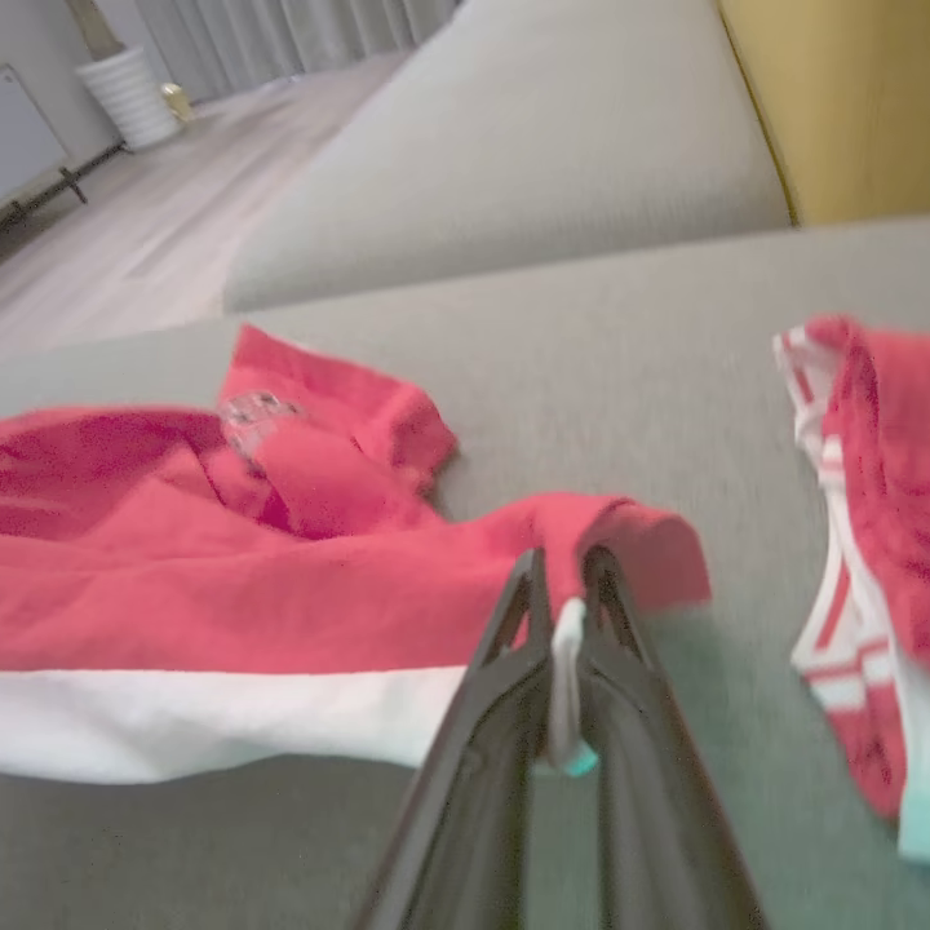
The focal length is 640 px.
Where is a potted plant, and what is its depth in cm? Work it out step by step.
Position in the image: (123, 85)
Edges: (89, 88), (142, 52)
Apparent size = sqrt((142 - 89)^2 + (88 - 52)^2) = 64 px
Physical size: about 28.5 cm
Depth = focal length * physical size / apparent size = 640 * 28.5 / 64 = 285.0 cm
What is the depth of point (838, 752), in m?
0.169
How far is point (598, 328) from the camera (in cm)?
32.4
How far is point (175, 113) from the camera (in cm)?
299.0
